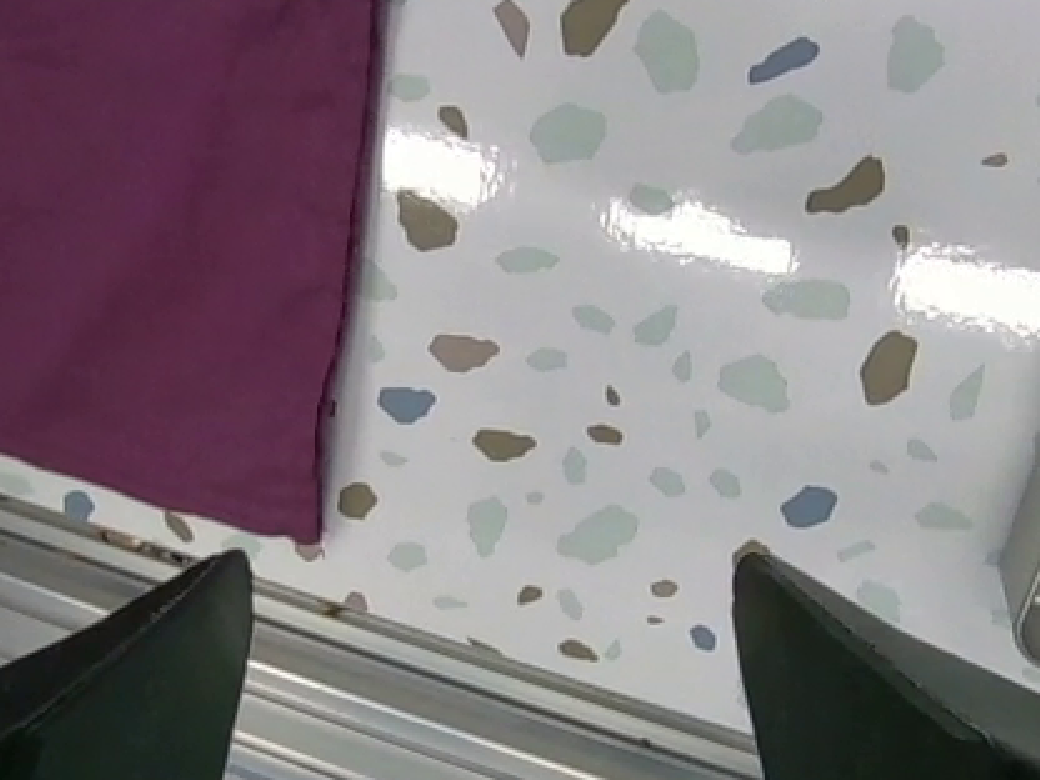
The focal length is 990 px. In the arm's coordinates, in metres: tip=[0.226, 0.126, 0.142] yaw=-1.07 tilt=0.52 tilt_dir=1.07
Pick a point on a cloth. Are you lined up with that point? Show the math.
Cloth: at (106, 48)
Where the gripper would land: (644, 321)
Gap right in the picture ≈ -0.152 m
Gap up in the picture ≈ 0.067 m
Picture right, in the arm's axes = (cos(yaw), sin(yaw)) = (cos(-1.07), sin(-1.07)) = (0.480, -0.877)
Picture up, in the arm's axes = (-sin(yaw), cos(yaw)) = (0.877, 0.480)
Move = gap right · picture right + gap up · picture up = -0.152 · (0.480, -0.877) + 0.067 · (0.877, 0.480) = (-0.014, 0.165) m
New position = tip + move = (0.226, 0.126) + (-0.014, 0.165) = (0.212, 0.291) m
Length of the move = √((-0.014)² + 0.165²) = 0.166 m
Lined up (within 0.02 m)? 0.166 ≥ 0.02, so no
